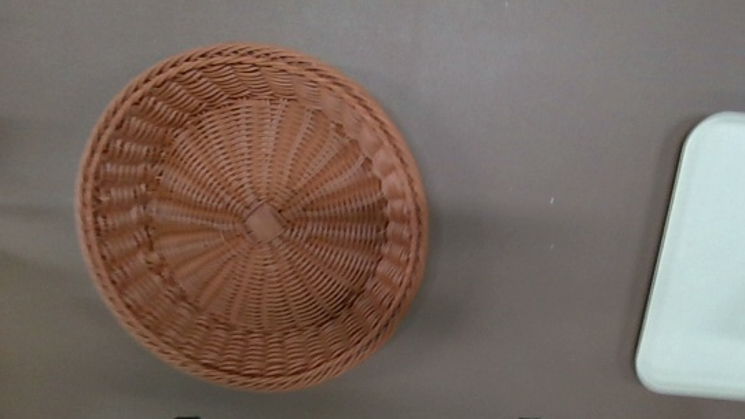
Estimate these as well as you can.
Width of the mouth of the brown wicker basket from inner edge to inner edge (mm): 273 mm
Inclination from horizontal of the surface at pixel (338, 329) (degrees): 59 degrees
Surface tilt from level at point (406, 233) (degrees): 63 degrees
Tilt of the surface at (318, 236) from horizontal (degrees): 1 degree
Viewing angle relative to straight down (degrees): 11 degrees
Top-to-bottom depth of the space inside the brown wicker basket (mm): 45 mm
